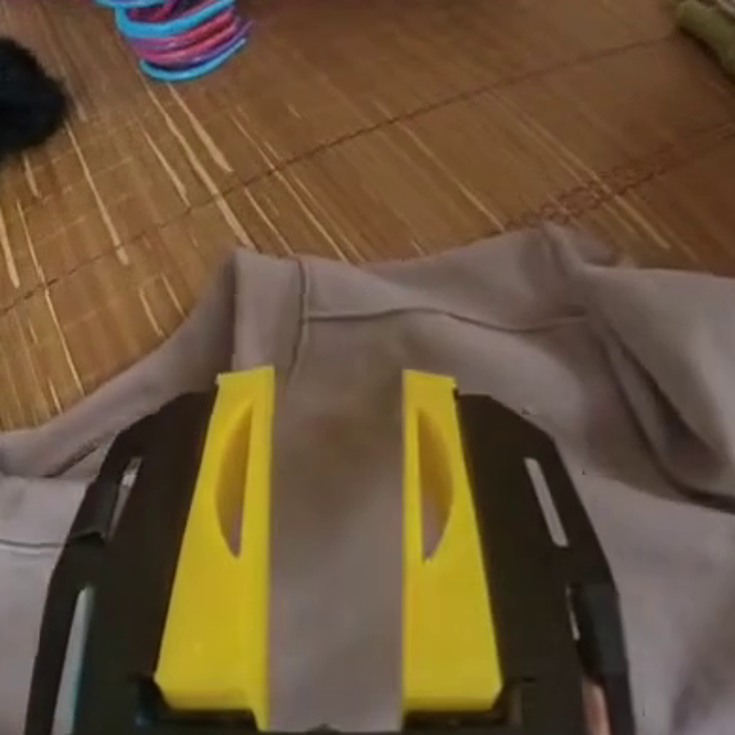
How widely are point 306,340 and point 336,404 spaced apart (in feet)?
0.103

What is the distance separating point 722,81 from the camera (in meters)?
0.356

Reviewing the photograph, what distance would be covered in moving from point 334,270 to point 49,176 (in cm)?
20.5

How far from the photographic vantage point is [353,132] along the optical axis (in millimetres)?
301

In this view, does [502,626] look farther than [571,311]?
No

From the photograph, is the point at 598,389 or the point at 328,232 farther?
the point at 328,232

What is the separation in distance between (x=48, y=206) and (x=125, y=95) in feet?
0.339

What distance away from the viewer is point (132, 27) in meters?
0.270

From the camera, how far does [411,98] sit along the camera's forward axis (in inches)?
12.45

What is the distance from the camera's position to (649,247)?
275 mm

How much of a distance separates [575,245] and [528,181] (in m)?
0.056

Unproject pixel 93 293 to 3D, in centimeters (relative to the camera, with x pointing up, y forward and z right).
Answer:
(3.9, 25.2, -14.2)

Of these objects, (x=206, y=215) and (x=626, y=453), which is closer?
(x=626, y=453)

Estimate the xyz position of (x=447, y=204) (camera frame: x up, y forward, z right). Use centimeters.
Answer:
(8.9, 28.0, 4.4)

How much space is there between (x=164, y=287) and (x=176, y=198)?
0.194 feet

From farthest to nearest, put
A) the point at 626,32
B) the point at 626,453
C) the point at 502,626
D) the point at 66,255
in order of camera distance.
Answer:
the point at 626,32, the point at 66,255, the point at 626,453, the point at 502,626

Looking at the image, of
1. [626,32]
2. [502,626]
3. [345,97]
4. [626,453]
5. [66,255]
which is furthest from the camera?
[626,32]

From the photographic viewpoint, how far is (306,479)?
0.205 m

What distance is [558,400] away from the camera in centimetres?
22.3

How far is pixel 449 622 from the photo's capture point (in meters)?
0.069

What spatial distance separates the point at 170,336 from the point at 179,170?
0.110 meters

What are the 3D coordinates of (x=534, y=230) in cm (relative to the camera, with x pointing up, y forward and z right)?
(6.9, 25.6, 8.5)

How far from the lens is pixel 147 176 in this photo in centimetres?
28.5
